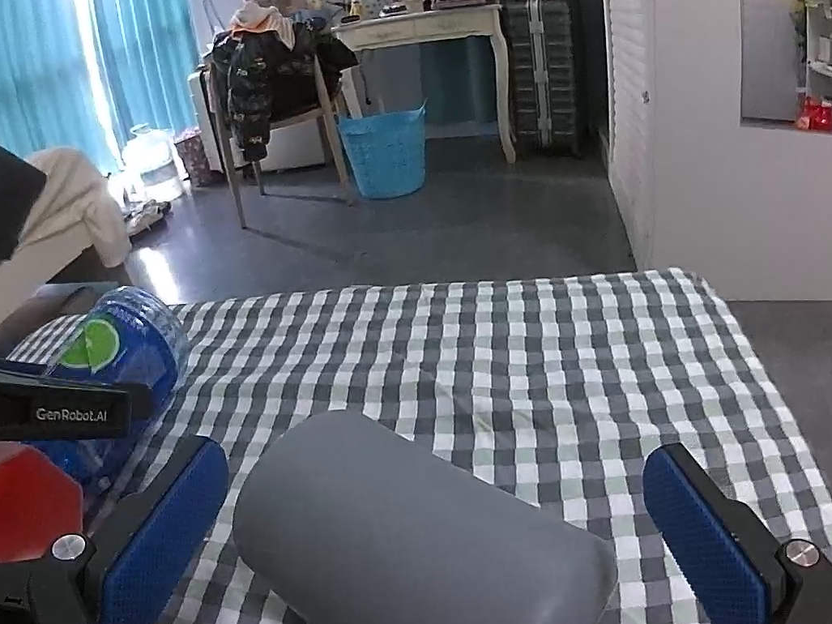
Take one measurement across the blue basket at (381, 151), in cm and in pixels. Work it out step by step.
True span ≈ 31.3 cm
Edge pixels: (347, 159), (425, 150)
Span in pixels = √((425 − 347)² + (159 − 150)²) = 79 px
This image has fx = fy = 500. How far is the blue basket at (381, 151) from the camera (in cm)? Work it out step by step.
Distance = focal length × true span ÷ span in pixels = 500 × 31.3 ÷ 79 = 198.1 cm
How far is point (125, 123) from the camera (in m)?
3.030
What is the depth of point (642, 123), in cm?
104.8
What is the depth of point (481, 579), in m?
0.104
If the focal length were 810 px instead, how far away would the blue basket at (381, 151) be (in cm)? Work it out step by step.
Distance = focal length × true span ÷ span in pixels = 810 × 31.3 ÷ 79 = 320.9 cm
